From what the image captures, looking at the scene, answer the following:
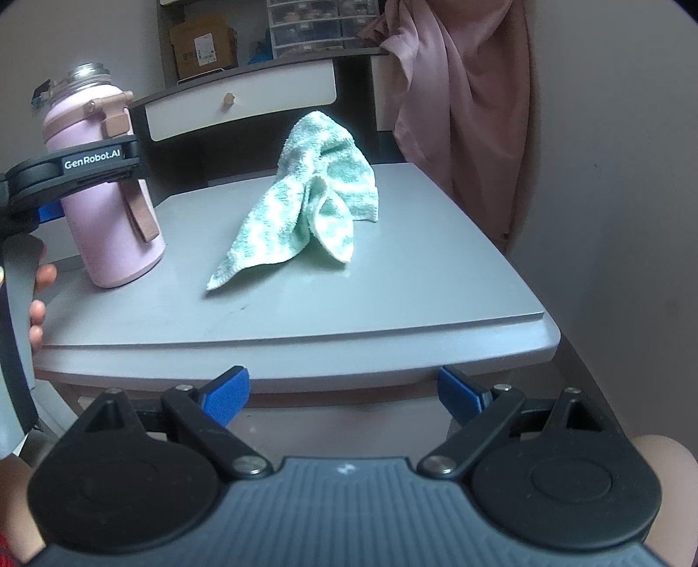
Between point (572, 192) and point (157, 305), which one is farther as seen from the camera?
point (572, 192)

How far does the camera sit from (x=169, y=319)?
0.599 ft

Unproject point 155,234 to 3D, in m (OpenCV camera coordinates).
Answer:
(-0.155, -0.048, 0.231)

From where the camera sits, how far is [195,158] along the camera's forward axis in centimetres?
123.3

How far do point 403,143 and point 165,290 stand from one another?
73.0cm

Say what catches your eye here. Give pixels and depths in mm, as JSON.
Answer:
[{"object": "bottle", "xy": [105, 205], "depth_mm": 195}, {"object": "green-and-white cloth", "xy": [314, 192], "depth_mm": 215}, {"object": "grey table", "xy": [415, 279], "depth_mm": 194}]

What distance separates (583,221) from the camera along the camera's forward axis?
56.3cm

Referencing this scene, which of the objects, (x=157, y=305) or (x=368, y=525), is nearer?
(x=368, y=525)

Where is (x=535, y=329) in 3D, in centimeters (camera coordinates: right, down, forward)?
(10.4, 2.0, 15.4)

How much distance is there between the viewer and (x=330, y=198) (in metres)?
0.223

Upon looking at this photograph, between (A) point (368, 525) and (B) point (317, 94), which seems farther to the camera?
(B) point (317, 94)

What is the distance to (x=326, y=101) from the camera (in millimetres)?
730

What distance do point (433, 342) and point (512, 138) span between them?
763mm

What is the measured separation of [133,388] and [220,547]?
0.510ft

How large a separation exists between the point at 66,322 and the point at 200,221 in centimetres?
19.0

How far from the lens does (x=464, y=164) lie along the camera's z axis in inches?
29.90

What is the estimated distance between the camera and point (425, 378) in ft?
0.484

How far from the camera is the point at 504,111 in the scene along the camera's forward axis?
0.654 metres
